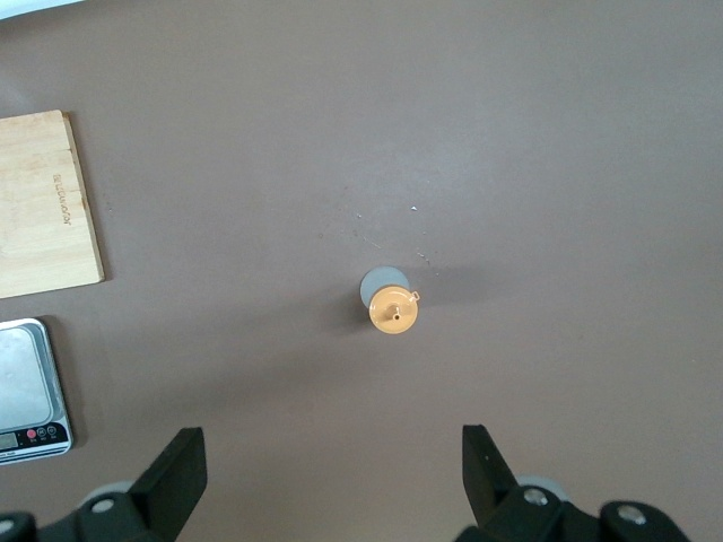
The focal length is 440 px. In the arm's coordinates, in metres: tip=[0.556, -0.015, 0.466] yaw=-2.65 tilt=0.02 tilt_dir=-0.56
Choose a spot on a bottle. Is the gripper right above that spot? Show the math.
Bottle: pixel (392, 307)
Going straight down, the gripper lands at: (357, 283)
Error right in the picture ~ 0.041 m
Error up in the picture ~ -0.008 m
Picture right, in the arm's axes = (cos(yaw), sin(yaw)) = (cos(-2.65), sin(-2.65)) = (-0.882, -0.472)
Picture up, in the arm's axes = (-sin(yaw), cos(yaw)) = (0.472, -0.882)
Move = error right * picture right + error up * picture up = 0.041 * (-0.882, -0.472) + (-0.008) * (0.472, -0.882) = (-0.040, -0.012) m
New position = tip + move = (0.556, -0.015) + (-0.040, -0.012) = (0.516, -0.027) m
Distance to move = sqrt((-0.040)**2 + (-0.012)**2) = 0.042 m
Lined up (within 0.02 m)? 0.042 >= 0.02, so no
